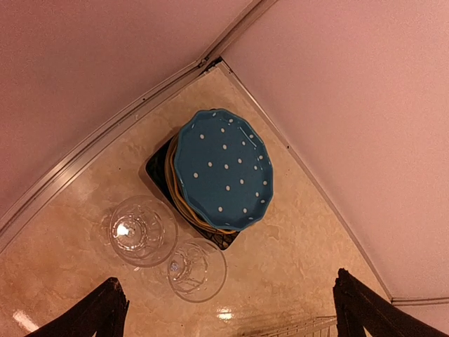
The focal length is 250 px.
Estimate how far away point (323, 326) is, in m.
0.49
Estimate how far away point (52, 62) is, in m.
0.15
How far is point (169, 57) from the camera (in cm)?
38.2
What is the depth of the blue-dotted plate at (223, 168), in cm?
39.0
